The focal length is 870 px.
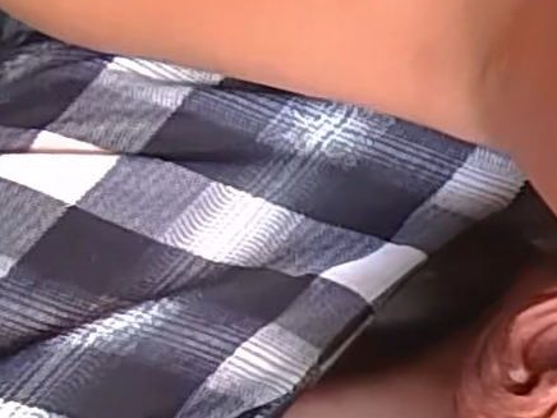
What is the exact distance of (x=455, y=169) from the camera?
330 millimetres

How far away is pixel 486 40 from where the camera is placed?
0.203 metres

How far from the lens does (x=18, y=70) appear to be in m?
0.341

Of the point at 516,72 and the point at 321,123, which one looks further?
the point at 321,123

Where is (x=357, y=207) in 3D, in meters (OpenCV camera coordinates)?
(0.028, -0.001, 0.322)

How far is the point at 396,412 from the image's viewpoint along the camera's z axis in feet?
1.230

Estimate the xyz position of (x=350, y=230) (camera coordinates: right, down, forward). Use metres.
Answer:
(0.026, 0.008, 0.320)

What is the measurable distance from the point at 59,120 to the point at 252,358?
0.357 feet

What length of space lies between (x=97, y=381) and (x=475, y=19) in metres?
0.163

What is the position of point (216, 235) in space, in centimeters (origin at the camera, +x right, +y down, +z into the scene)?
(-2.2, 0.9, 30.5)

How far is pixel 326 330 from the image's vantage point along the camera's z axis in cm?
32.8

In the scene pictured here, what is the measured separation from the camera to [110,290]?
28.8 centimetres

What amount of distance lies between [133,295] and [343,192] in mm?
85

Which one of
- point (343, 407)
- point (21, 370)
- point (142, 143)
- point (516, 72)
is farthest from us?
point (343, 407)

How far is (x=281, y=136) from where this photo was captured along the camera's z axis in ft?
1.044

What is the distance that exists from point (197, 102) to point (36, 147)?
0.197 feet

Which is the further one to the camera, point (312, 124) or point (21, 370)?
point (312, 124)

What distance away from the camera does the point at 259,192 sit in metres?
0.309

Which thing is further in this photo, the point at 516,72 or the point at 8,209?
the point at 8,209

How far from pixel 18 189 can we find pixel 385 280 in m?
0.143

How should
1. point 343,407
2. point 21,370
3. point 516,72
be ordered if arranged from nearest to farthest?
1. point 516,72
2. point 21,370
3. point 343,407

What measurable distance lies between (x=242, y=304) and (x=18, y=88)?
121mm

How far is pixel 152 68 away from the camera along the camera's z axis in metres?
0.323
